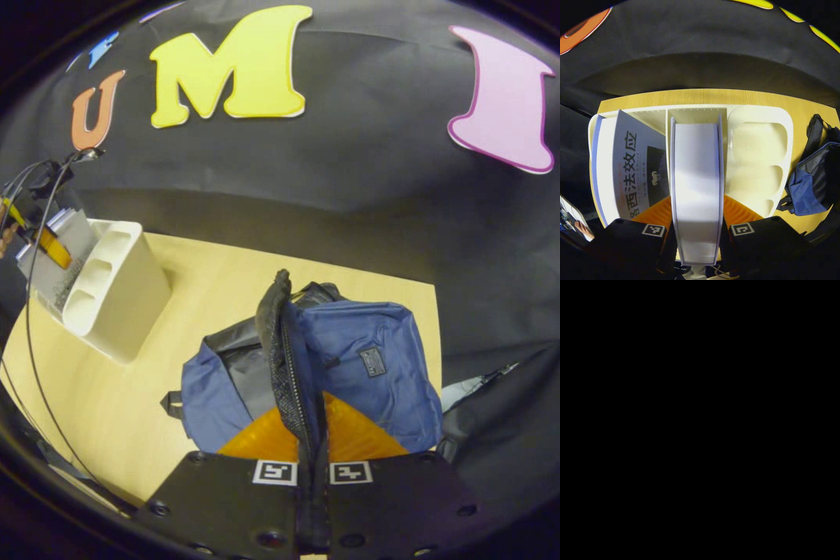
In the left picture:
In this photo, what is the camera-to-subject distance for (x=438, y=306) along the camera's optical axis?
0.496 meters

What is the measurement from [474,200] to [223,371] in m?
0.498

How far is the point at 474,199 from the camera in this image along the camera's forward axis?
298 mm

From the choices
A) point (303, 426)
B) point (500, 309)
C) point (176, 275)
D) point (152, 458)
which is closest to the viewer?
point (303, 426)

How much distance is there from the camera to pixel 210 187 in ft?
1.619

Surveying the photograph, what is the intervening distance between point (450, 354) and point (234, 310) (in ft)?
1.830

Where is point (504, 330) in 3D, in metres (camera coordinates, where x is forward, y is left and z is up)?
(0.418, -0.522, -0.119)

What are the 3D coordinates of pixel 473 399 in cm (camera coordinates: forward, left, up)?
(56.5, -62.6, -42.9)

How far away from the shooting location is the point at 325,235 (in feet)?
1.634

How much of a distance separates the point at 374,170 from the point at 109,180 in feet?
2.355

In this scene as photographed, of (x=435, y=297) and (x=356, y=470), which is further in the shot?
(x=435, y=297)

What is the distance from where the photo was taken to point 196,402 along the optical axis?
337mm

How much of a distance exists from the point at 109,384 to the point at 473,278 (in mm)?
790

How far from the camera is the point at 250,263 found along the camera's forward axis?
0.595 meters

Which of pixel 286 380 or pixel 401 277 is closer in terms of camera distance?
pixel 286 380

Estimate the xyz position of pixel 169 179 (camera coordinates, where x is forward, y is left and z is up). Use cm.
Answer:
(51.4, 25.8, 26.8)

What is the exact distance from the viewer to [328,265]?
1.894ft

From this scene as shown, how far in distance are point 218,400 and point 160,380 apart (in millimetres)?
151

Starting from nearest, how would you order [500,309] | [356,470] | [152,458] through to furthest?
[356,470] → [152,458] → [500,309]

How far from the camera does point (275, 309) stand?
0.136m

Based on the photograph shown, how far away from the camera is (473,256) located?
374mm

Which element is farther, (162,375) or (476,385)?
(476,385)

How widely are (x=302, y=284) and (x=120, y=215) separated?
0.638 metres
